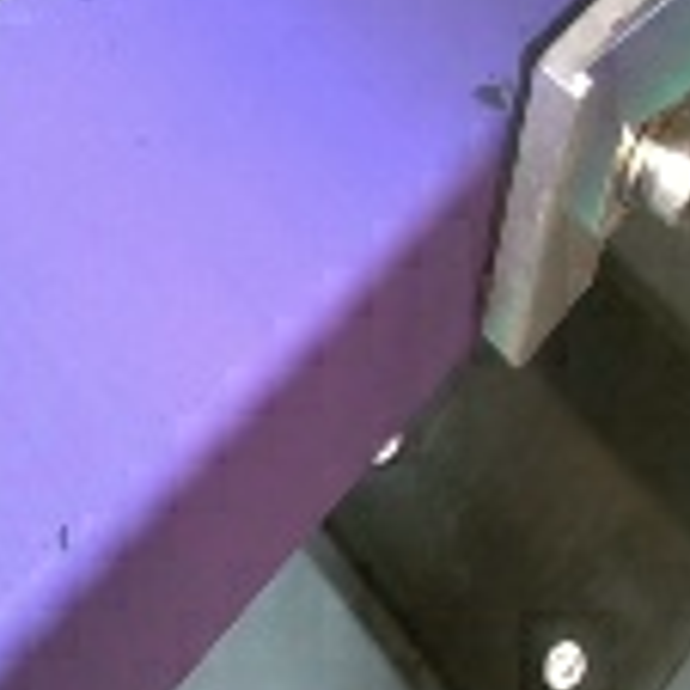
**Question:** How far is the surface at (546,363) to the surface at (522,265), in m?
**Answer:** Approximately 0.17 m

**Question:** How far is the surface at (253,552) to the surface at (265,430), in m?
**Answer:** Approximately 0.02 m

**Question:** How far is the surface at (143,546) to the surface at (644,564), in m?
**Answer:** Approximately 0.21 m

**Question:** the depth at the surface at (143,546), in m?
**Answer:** Approximately 0.10 m

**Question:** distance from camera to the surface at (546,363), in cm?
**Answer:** Approximately 30 cm

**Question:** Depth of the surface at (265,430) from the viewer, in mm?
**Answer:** Approximately 112 mm

